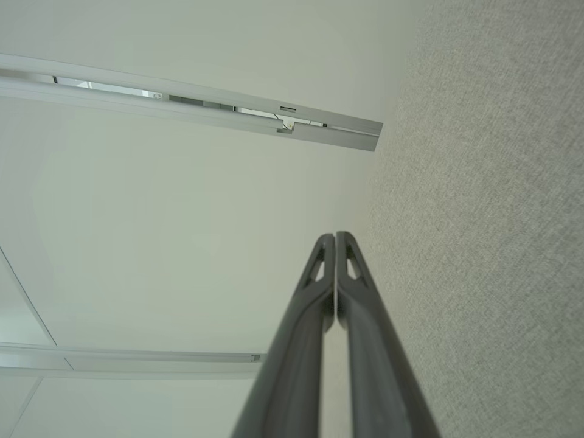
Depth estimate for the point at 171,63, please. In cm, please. 63.9
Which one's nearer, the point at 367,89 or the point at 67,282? point at 367,89
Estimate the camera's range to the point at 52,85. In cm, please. 66.7
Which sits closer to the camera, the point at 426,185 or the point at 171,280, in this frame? point at 426,185
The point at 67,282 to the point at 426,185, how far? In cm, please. 116.5
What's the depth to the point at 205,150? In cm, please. 75.2
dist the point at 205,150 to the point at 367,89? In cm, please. 40.5
